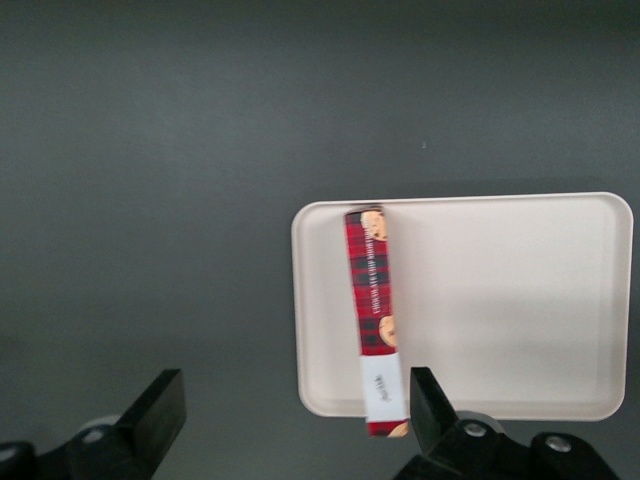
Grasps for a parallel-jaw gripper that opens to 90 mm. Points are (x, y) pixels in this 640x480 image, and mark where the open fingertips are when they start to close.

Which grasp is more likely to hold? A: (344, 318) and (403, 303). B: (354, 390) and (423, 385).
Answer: A

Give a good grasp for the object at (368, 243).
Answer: [[347, 323], [403, 318]]

